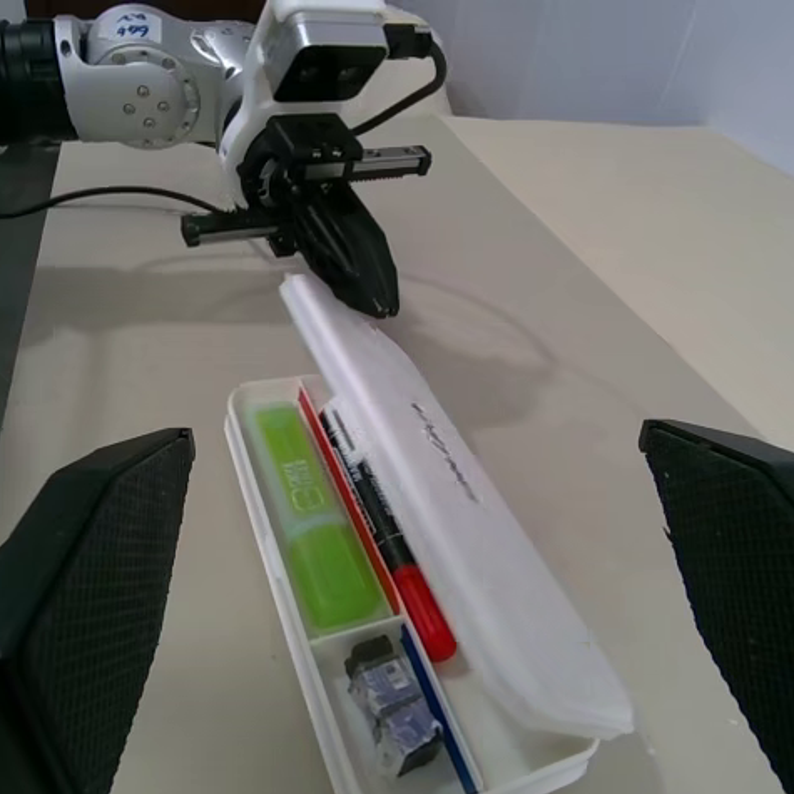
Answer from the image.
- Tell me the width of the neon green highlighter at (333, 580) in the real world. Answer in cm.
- 2.5 centimetres.
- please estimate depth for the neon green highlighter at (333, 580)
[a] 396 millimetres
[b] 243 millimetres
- [b]
